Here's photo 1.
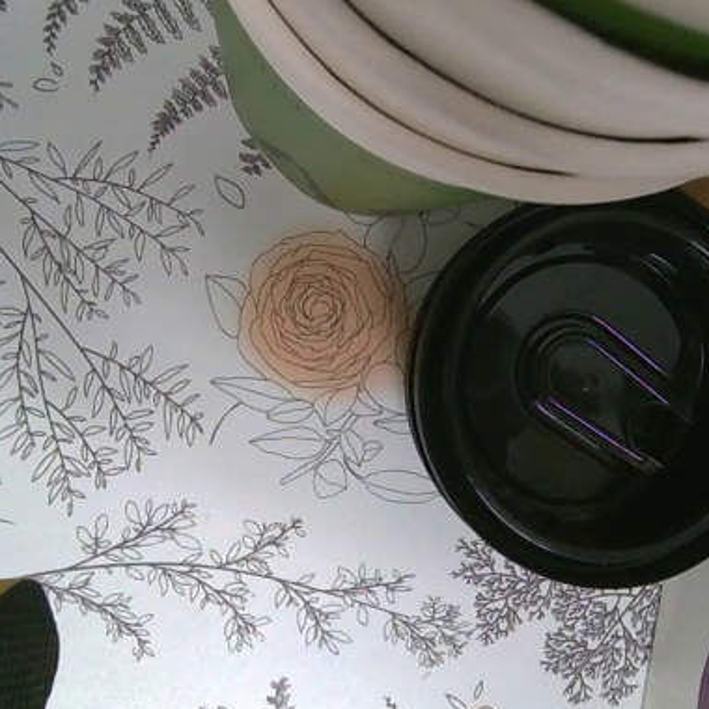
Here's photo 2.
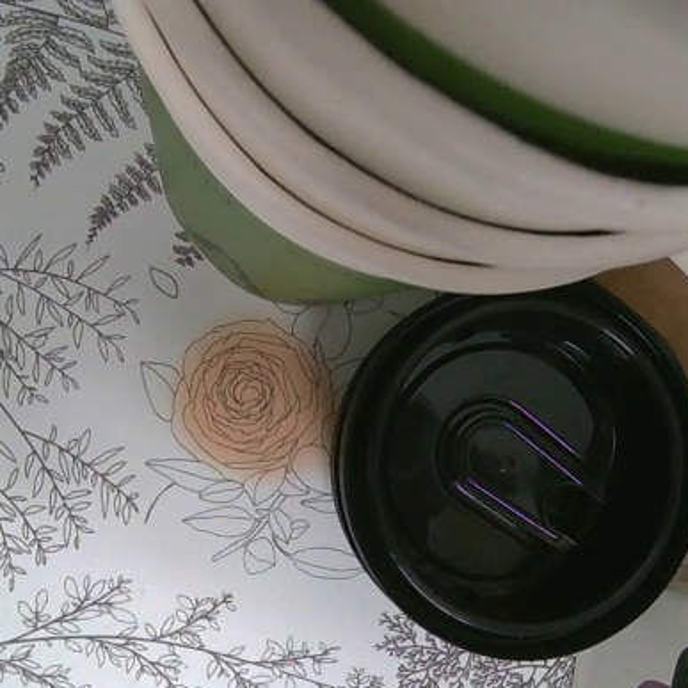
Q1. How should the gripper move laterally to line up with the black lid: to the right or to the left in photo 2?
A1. right

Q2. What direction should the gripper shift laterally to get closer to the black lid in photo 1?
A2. right

